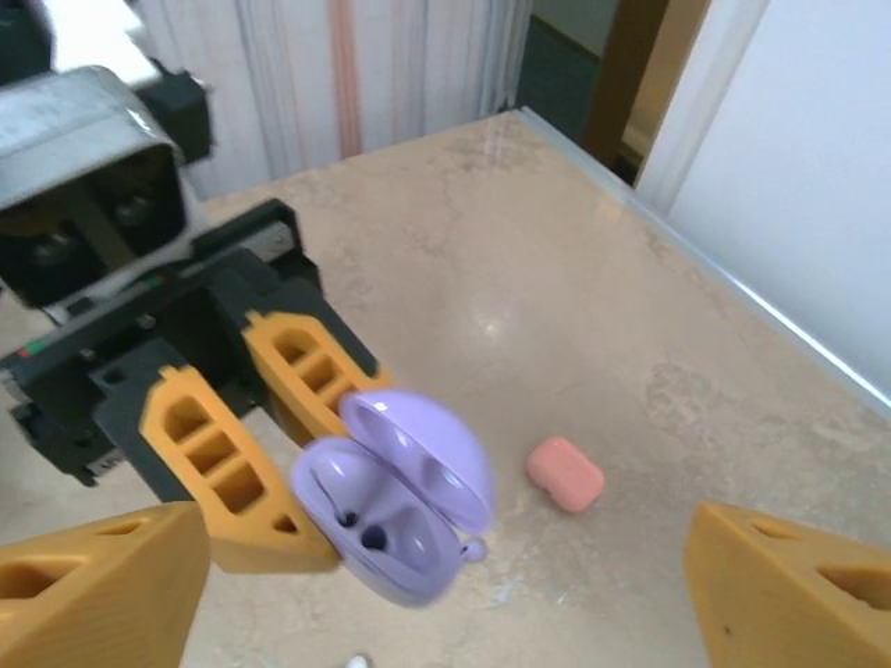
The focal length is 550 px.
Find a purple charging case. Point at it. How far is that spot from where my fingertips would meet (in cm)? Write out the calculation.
Where the fingertips would meet: pixel (446, 528), depth ≈ 9.4 cm
Purple charging case: pixel (391, 487), depth ≈ 13.6 cm
Ahead = object depth - fingertip depth = 13.6 - 9.4 = 4.2 cm
Right of the fingertips ≈ -1.3 cm
Down from the fingertips ≈ 0.5 cm
Total distance = sqrt(ahead^2 + right^2 + down^2) = sqrt(4.2^2 + (-1.3)^2 + 0.5^2) = 4.4 cm
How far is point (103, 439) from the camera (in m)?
0.17
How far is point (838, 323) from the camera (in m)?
0.62
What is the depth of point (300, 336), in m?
0.16
